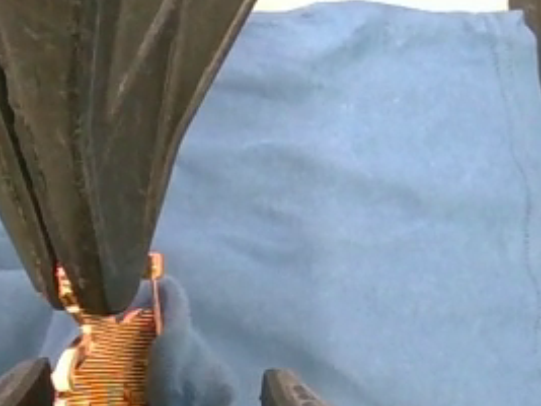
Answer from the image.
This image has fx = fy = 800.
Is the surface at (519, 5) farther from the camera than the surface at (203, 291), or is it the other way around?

surface at (519, 5)

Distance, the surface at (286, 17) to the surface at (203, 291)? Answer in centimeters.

13.2

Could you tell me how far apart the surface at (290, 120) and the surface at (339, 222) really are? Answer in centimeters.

4.8

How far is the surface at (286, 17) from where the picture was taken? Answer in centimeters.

36.4

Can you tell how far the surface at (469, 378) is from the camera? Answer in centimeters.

32.3

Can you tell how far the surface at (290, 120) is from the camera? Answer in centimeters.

34.6

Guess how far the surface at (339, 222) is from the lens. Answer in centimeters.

33.5

